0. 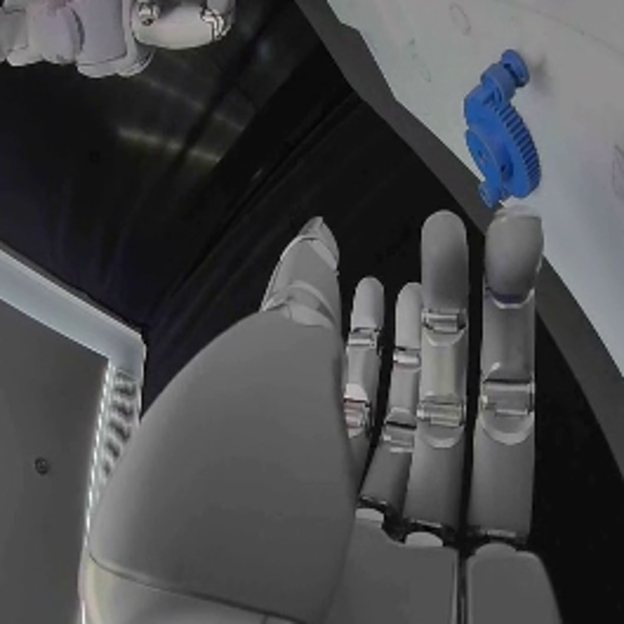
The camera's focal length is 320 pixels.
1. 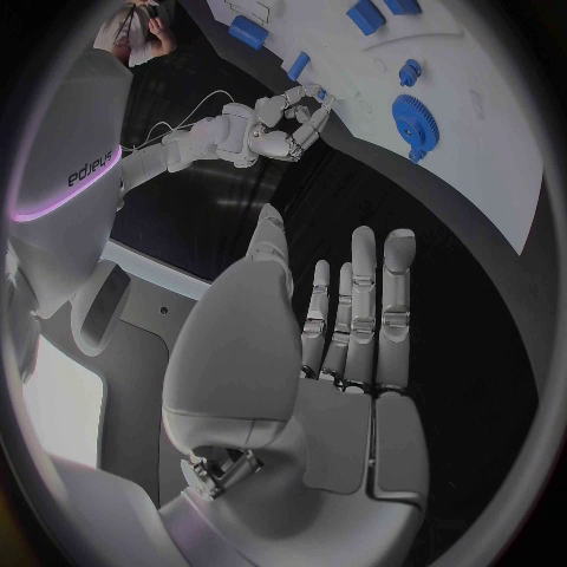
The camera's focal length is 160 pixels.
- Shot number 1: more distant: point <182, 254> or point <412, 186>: point <182, 254>
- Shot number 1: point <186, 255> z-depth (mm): 1303
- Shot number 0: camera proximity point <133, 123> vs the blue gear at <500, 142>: blue gear at <500, 142>
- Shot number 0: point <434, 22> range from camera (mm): 159
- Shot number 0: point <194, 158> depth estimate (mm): 1187
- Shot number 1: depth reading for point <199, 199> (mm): 1069
